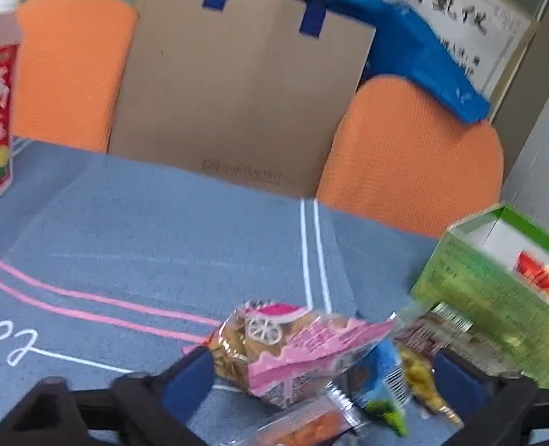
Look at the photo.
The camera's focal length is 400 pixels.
### Estimate how far from the lens the cardboard bag seen at [246, 84] is.
A. 66.4 cm
B. 35.4 cm
A

### Tell me the distance from the viewpoint to the blue tablecloth seen at [114, 226].
A. 26.9 cm
B. 107.0 cm
C. 13.5 cm
D. 53.6 cm
A

### Determine whether the surface at [523, 127] is positioned farther from the camera than the surface at [356, 407].
A. No
B. Yes
B

### Find the distance between the blue-green packet seen at [384, 391] and the camera.
A. 5.0 cm
B. 9.4 cm
C. 17.8 cm
D. 2.6 cm
C

### how far away is the pink packet seen at [300, 349] from the camera in this shot
A. 15.5 cm
B. 31.3 cm
C. 62.9 cm
A

### Depth check: which is nearer the camera, the orange bar seen at [300, 432] or the surface at [319, 290]?
A. the orange bar seen at [300, 432]
B. the surface at [319, 290]
A

### I'm wondering how far the surface at [319, 290] is from the orange bar seen at [300, 432].
A. 29.6 cm
B. 13.5 cm
B

